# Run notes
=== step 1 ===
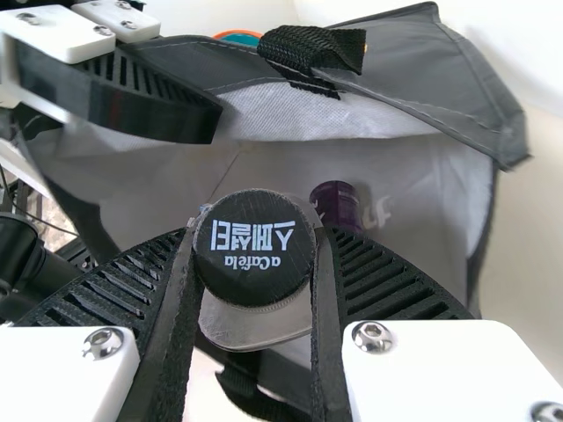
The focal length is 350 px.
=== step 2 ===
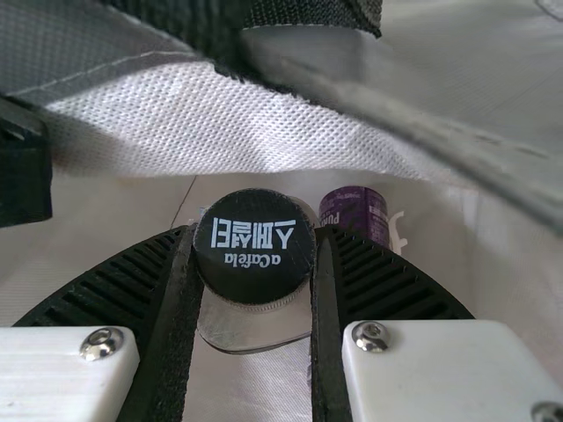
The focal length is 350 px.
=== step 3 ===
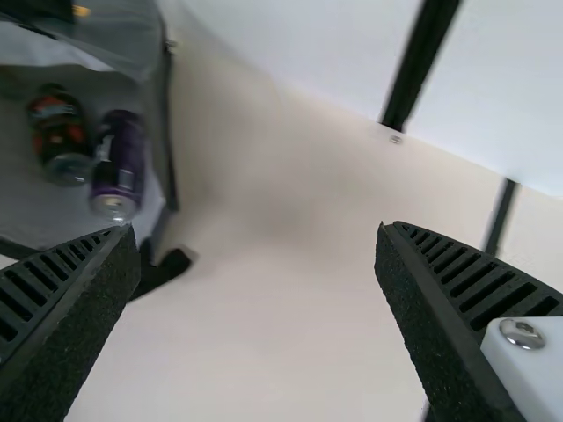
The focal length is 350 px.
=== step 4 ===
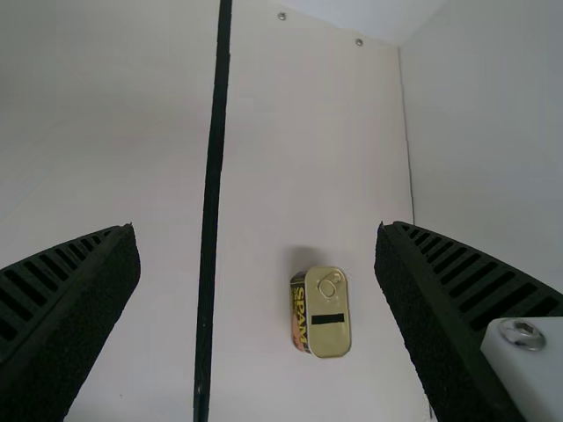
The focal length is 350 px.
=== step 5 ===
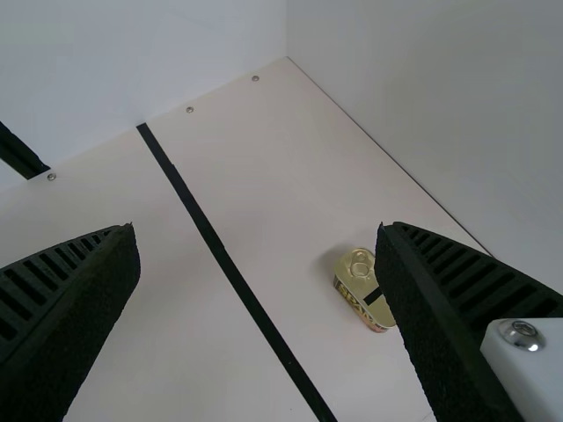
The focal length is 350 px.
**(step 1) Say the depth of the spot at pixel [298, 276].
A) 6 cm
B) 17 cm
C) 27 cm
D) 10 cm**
D)

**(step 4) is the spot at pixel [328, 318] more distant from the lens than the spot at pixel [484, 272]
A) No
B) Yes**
B)

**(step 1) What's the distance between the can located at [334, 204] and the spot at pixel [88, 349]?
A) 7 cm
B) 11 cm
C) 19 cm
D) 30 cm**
D)

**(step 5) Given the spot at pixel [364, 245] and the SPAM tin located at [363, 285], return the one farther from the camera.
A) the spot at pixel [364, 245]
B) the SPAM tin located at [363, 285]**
A)

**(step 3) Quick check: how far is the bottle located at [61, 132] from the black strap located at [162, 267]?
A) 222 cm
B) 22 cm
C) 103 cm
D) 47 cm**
B)

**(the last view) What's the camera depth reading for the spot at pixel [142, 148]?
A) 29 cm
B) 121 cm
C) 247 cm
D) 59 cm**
D)

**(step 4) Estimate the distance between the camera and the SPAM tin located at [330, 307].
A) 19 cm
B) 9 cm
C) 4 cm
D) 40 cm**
D)

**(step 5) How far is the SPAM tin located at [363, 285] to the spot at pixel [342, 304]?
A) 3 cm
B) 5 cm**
B)

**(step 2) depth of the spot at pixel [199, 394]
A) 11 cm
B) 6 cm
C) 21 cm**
C)

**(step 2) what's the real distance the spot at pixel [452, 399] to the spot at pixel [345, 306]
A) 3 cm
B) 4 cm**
A)

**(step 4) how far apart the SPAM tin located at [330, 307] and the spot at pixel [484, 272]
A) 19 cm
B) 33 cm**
B)

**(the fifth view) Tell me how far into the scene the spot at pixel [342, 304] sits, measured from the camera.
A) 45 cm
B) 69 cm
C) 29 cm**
A)

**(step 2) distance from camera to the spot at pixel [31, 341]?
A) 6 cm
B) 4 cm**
A)

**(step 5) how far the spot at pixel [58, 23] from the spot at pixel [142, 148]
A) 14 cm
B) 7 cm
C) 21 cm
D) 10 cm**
C)

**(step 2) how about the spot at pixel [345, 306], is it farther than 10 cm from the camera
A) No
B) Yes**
A)

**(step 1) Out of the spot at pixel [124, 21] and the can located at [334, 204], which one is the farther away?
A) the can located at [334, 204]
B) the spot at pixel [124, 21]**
A)

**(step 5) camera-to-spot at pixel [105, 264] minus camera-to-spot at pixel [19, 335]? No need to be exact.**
3 cm

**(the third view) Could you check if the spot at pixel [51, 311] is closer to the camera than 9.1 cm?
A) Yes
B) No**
A)

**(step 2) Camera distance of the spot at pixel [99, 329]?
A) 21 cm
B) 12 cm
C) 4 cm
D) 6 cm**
D)

